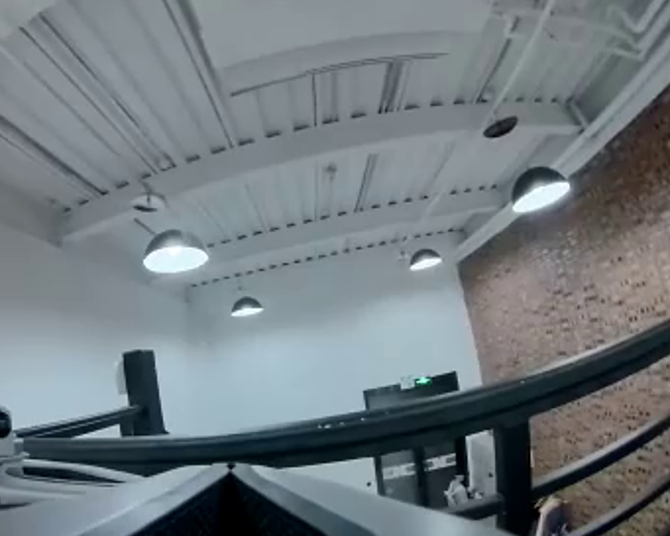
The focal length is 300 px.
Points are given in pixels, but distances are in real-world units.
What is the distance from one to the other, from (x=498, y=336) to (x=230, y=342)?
199.46 inches

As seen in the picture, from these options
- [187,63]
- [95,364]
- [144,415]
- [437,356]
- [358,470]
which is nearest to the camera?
[144,415]

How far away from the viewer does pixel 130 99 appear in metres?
1.690

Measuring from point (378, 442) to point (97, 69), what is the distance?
241.0 centimetres

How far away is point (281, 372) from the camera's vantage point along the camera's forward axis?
5454 millimetres

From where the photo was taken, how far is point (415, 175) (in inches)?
158.26

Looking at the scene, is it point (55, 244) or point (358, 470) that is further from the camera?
point (358, 470)

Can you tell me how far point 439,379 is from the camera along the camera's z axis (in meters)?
5.806

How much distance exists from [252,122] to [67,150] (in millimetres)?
1591

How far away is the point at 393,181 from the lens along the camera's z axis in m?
4.035

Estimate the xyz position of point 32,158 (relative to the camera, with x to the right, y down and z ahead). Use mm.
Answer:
(-2312, -1047, 1559)

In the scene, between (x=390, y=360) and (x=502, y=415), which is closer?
(x=502, y=415)

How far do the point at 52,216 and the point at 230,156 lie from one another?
2.021 m

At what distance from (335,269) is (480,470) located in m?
4.992

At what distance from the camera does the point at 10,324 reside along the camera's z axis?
145.2 centimetres

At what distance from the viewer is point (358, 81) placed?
2.336 metres

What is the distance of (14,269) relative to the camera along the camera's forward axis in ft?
5.262

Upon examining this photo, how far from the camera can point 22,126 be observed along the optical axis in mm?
1343

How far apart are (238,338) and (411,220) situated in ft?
12.364

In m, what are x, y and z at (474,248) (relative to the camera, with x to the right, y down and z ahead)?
(2.646, -0.408, 5.800)

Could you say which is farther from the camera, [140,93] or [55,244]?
[55,244]

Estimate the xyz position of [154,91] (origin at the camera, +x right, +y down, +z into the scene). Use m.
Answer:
(-1.172, -1.331, 1.737)

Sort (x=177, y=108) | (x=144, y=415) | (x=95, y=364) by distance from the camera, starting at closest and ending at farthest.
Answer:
(x=144, y=415) → (x=177, y=108) → (x=95, y=364)
